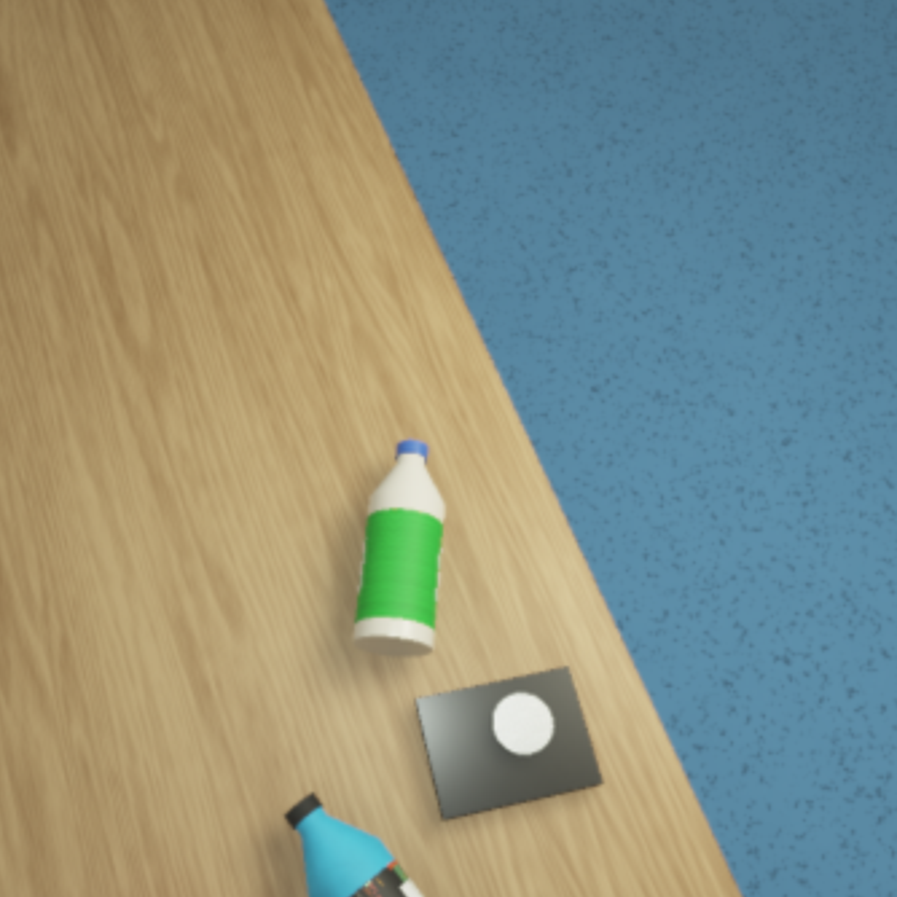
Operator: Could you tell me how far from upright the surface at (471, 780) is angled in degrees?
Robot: Roughly 90 degrees
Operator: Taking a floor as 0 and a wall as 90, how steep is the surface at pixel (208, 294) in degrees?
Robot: Roughly 0 degrees
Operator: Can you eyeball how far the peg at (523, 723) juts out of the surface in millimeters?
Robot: Roughly 11 mm
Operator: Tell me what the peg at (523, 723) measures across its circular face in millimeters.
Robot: Roughly 49 mm
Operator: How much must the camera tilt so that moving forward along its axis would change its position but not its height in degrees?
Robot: Roughly 63 degrees
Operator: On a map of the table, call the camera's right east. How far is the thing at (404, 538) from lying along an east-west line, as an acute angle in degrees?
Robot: Roughly 86 degrees
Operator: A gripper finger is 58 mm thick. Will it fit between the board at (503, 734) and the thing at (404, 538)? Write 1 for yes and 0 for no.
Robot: 0
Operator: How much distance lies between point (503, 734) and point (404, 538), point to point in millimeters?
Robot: Roughly 184 mm
